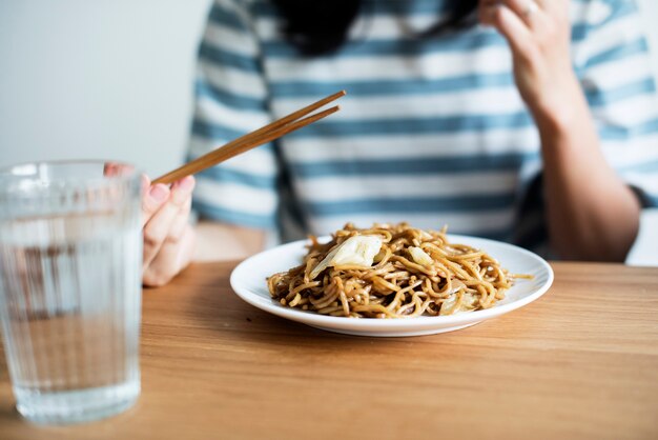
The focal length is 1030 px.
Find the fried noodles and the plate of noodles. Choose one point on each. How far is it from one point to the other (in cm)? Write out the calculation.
Fried noodles: pixel (395, 276), depth: about 73.8 cm
Plate of noodles: pixel (391, 280), depth: about 73.8 cm
Offset across the image: about 0.4 cm
Depth offset = 73.8 - 73.8 = 0.0 cm
Distance = sqrt(offset across the image^2 + depth offset^2) = sqrt(0.4^2 + 0.0^2) = 0.4 cm
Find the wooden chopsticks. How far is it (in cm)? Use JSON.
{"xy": [253, 139], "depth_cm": 74.6}
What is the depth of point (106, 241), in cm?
59.1
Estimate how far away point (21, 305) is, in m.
0.59
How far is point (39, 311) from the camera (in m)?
0.59
